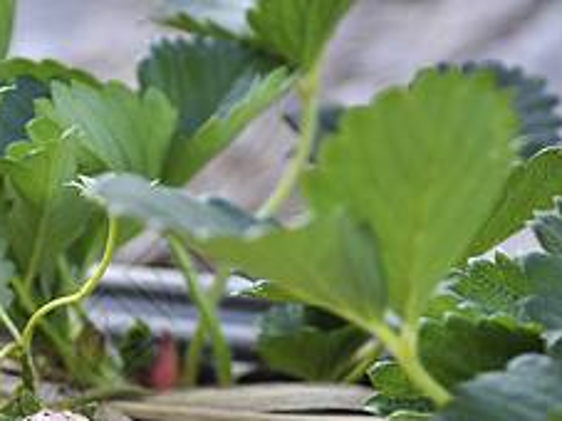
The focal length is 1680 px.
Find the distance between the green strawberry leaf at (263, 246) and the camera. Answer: Around 27.1 cm.
